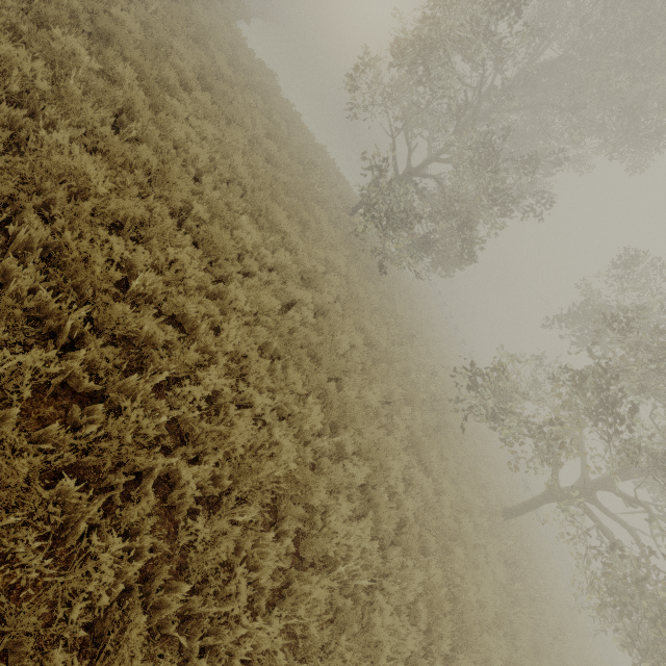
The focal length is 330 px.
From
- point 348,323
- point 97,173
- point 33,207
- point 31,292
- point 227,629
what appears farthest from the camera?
point 348,323

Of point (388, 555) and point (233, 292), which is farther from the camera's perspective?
point (388, 555)

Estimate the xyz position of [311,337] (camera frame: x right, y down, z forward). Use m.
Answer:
(-0.46, 0.10, 7.25)

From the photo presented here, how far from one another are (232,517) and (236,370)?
2031 mm

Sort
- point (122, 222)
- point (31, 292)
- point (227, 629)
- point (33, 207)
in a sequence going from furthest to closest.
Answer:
1. point (122, 222)
2. point (33, 207)
3. point (31, 292)
4. point (227, 629)

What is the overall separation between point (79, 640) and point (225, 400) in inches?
98.4

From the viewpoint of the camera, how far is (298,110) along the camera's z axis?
26.2 meters

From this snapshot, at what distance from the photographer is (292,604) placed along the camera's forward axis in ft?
13.4

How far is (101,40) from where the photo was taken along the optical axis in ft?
21.2

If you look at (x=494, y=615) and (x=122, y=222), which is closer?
(x=122, y=222)

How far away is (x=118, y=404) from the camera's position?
10.7 ft

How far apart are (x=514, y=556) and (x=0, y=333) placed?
567 inches

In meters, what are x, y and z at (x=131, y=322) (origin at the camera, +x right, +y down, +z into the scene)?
(-2.43, -0.13, 4.02)

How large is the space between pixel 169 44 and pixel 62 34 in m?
4.76

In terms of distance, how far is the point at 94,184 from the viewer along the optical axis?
418 centimetres

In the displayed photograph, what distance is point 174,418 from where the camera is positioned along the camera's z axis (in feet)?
13.5

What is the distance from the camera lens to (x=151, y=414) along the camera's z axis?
3.72 metres

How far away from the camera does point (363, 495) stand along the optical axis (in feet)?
20.3

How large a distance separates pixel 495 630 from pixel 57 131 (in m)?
12.7

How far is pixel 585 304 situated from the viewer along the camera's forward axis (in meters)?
14.6

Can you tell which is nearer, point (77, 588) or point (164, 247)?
point (77, 588)

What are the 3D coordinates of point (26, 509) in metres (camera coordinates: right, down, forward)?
(-2.23, 1.28, 2.42)
